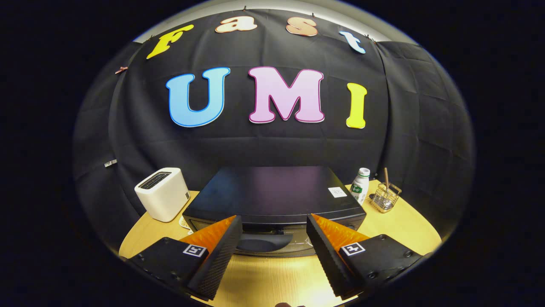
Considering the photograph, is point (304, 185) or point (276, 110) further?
point (276, 110)

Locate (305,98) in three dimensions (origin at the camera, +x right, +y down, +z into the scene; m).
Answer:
(0.139, -0.333, 0.601)

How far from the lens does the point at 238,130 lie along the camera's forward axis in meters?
0.595

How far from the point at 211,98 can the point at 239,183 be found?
1.556 ft

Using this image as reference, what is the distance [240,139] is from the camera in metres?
0.610

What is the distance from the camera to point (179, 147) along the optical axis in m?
0.554

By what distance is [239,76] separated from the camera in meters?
0.505

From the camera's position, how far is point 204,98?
1.662 ft

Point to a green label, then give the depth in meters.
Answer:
(360, 185), 0.370 meters

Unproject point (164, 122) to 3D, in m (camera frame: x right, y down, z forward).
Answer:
(-0.538, -0.201, 0.488)

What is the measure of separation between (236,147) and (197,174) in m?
0.259

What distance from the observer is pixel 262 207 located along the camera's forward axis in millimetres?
220

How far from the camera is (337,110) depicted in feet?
2.143

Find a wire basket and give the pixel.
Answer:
(385, 198)

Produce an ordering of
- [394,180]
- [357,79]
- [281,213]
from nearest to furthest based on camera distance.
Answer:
1. [281,213]
2. [357,79]
3. [394,180]

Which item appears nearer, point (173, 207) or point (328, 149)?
point (173, 207)

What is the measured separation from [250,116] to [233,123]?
0.085 meters

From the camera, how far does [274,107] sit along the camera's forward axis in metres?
0.592

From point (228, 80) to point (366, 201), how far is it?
837mm
